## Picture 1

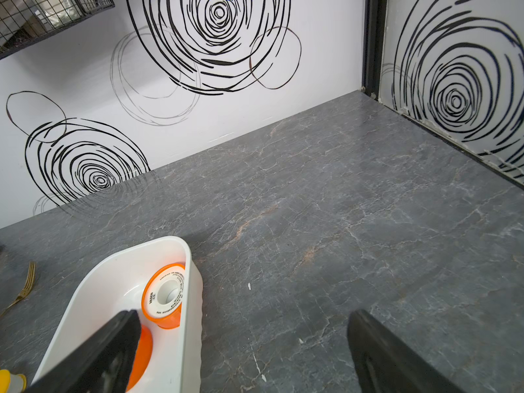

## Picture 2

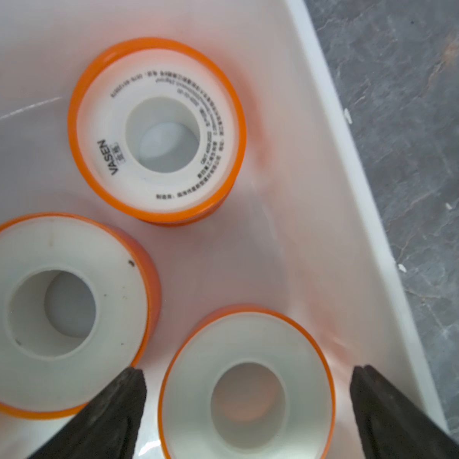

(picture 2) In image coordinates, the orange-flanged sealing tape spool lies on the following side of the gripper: left.
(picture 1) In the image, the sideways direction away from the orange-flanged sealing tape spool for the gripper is right.
